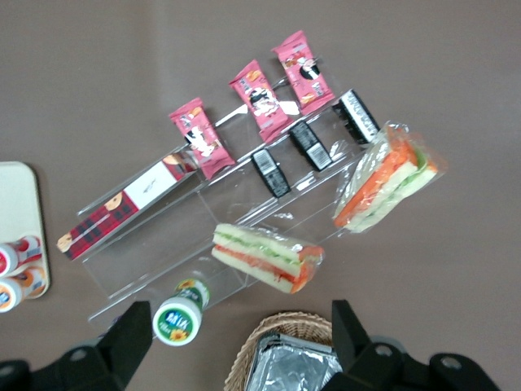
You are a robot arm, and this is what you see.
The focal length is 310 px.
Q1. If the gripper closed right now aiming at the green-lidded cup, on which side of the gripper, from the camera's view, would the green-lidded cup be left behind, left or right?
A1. left

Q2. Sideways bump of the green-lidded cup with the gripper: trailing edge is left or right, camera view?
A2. right

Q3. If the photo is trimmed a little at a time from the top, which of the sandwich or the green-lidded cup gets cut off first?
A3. the sandwich

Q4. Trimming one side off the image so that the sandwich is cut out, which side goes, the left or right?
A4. right

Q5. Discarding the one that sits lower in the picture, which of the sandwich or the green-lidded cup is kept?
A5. the sandwich

